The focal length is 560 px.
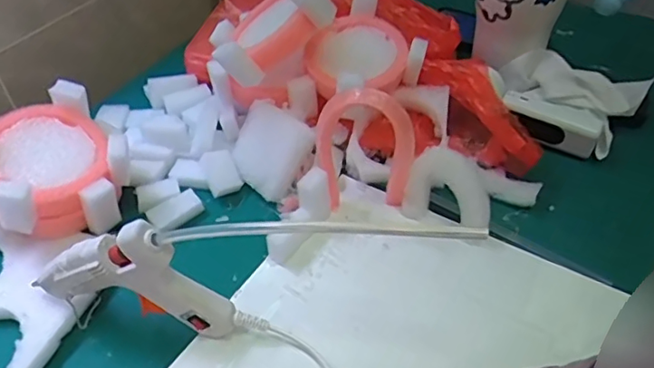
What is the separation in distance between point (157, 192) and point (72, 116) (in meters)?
0.100

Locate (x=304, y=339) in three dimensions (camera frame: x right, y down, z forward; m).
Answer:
(-0.016, 0.114, 0.414)

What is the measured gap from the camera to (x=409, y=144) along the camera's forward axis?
443 mm

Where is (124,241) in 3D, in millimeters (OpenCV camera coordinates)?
(-130, 37, 362)

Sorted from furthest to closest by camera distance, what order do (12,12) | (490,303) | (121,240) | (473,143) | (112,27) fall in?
(112,27) > (12,12) > (473,143) > (490,303) > (121,240)

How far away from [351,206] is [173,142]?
0.193 metres

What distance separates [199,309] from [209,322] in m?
0.014

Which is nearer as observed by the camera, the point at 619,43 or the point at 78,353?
the point at 78,353

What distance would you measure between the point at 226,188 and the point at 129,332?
15.8 centimetres

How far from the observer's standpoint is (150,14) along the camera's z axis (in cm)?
83.1

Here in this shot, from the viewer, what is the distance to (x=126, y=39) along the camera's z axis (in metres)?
0.808

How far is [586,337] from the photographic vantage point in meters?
0.422

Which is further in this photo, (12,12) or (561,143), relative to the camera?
(12,12)

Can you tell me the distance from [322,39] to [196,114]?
15.1cm

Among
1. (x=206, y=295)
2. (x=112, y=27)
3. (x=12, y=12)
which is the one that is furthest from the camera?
(x=112, y=27)

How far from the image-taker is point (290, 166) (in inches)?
20.41

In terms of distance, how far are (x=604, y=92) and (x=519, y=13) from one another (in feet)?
0.399

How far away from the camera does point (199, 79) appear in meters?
0.635

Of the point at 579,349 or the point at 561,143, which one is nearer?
the point at 579,349

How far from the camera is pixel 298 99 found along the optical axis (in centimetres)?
54.1

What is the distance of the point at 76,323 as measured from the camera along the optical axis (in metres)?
0.433

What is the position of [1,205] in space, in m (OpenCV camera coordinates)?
(-0.246, 0.016, 0.424)

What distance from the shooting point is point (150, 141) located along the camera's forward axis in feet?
1.844
